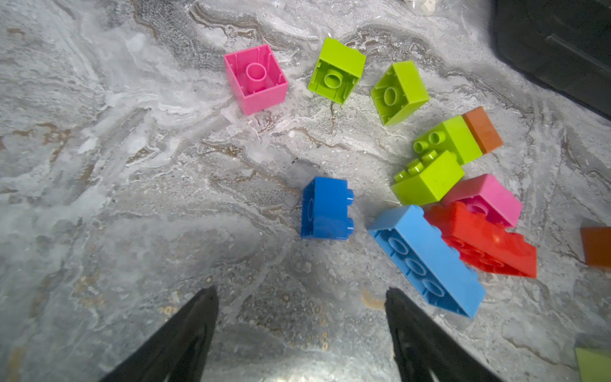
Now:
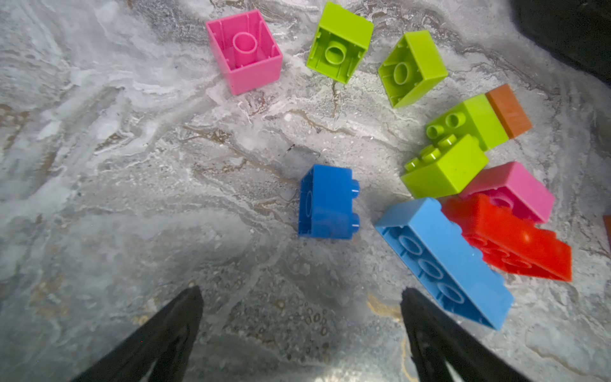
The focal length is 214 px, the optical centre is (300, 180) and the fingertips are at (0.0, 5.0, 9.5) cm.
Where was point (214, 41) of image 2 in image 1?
[231, 71]
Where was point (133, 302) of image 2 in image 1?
[159, 294]
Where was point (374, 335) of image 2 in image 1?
[367, 325]
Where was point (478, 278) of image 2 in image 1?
[455, 275]
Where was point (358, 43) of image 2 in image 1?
[353, 72]
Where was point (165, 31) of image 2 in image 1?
[186, 59]
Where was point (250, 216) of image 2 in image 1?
[259, 220]
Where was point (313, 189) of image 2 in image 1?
[315, 198]
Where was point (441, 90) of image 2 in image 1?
[427, 109]
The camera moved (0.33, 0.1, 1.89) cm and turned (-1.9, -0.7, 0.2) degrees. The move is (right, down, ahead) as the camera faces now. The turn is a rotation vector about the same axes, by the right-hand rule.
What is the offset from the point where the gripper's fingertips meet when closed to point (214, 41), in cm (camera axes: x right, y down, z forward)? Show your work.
In image 1: (231, 71)
Lens distortion: small
With the camera's turn undone = (231, 71) rotated by (1.9, 0.7, -0.2) degrees = (232, 63)
Shift in y = 63 - 41 = 22 px
Pixels from centre = 63 - 180 = -117 px
Depth = (focal length * move down - pixels from centre * move ahead) / shift = (214 * 0.1 - (-117) * 1.89) / 22 = (21.4 - (-221.13)) / 22 = 242.53 / 22 = 11.0 cm
Right of the camera ≈ -4.4 cm
Down from the camera ≈ -6.7 cm
Offset = (right, down, depth) - fingertips = (-4.4, -6.7, 11.0) - (0.0, 5.0, 9.5) = (-4.4, -11.7, 1.5) cm
Would the fingertips close on that exact spot? no
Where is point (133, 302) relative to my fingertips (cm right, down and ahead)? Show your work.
In image 1: (159, 294)
Lens distortion: small
With the camera's turn undone = (159, 294) rotated by (1.9, 0.7, -0.2) degrees = (165, 285)
Shift in x = 165 - 133 = 32 px
Pixels from centre = 165 - 300 = -135 px
Depth = (focal length * move right - pixels from centre * move ahead) / shift = (214 * 0.33 - (-135) * 1.89) / 32 = (70.62 - (-255.15)) / 32 = 325.77 / 32 = 10.2 cm
Right of the camera ≈ -8.0 cm
Down from the camera ≈ 5.5 cm
Offset = (right, down, depth) - fingertips = (-8.0, 5.5, 10.2) - (0.0, 5.0, 9.5) = (-8.0, 0.5, 0.7) cm
Would the fingertips close on that exact spot? no
